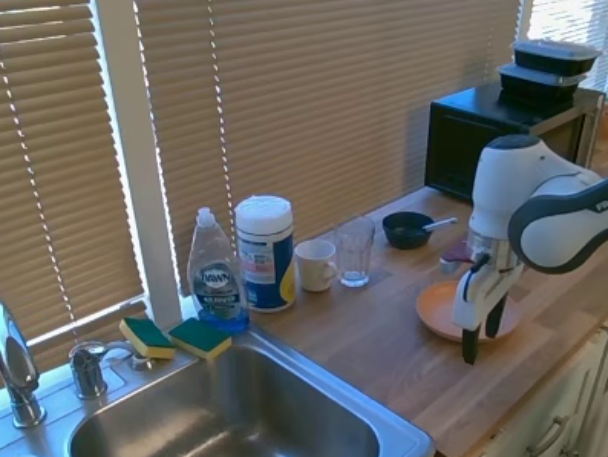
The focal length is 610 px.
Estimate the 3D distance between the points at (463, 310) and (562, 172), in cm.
22.6
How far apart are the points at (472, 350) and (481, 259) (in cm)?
16.1
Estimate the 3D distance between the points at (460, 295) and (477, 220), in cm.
10.9
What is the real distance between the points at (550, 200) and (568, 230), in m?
0.042
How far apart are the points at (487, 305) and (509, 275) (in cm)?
7.8
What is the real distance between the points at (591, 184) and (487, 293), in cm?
20.4
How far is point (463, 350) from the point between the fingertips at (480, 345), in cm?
5.5
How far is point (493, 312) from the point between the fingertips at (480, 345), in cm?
6.0
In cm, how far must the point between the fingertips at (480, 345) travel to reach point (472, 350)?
6.0
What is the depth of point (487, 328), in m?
1.024
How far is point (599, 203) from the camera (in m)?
0.688
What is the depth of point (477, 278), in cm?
85.4
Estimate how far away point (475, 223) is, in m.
0.868
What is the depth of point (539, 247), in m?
0.729
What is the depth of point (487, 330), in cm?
102.6
